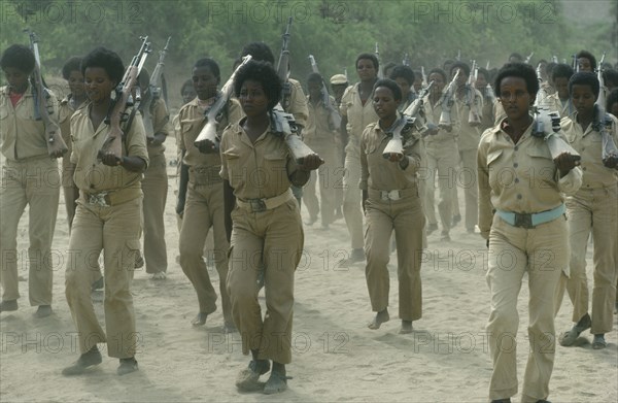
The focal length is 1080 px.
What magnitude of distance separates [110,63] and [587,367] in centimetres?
400

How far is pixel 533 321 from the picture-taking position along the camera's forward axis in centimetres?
643

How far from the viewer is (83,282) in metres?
7.45

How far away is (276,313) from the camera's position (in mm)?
7020

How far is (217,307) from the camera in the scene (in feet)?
32.1

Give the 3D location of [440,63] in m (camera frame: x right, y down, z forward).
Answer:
(4.43, -4.65, 36.28)

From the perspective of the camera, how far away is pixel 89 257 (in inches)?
292

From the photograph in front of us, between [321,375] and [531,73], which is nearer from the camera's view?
[531,73]

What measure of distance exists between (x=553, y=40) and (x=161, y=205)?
37751mm

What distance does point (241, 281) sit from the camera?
694cm

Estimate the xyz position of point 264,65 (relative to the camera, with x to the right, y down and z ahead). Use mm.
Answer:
(-287, -872, 6906)

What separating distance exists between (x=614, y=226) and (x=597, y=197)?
0.87 ft

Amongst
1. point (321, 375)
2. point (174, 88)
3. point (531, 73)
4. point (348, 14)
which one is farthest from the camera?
point (348, 14)

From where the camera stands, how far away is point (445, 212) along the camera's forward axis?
45.3ft

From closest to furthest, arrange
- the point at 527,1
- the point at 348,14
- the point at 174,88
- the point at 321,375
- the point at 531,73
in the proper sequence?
the point at 531,73 < the point at 321,375 < the point at 174,88 < the point at 348,14 < the point at 527,1

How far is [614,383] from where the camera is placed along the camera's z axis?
7.33 meters

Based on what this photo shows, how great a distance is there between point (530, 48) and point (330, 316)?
3377 centimetres

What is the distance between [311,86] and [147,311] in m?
5.08

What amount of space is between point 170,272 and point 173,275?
19 cm

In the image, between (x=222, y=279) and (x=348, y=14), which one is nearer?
(x=222, y=279)

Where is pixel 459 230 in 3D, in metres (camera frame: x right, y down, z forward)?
(2.07, 0.40, 14.79)

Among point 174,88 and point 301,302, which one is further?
point 174,88

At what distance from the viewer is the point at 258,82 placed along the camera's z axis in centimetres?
689
